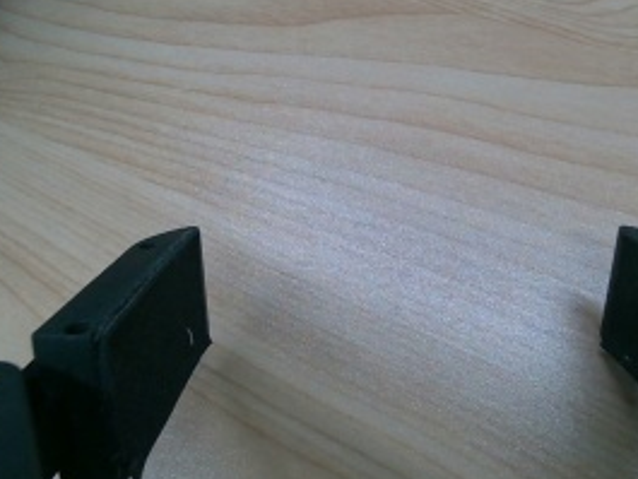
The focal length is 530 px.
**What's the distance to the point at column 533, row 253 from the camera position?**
0.111 metres

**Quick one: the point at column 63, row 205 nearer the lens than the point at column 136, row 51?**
yes

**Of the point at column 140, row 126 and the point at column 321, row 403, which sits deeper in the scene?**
the point at column 140, row 126

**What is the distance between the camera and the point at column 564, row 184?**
0.118 metres

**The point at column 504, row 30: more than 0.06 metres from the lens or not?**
yes

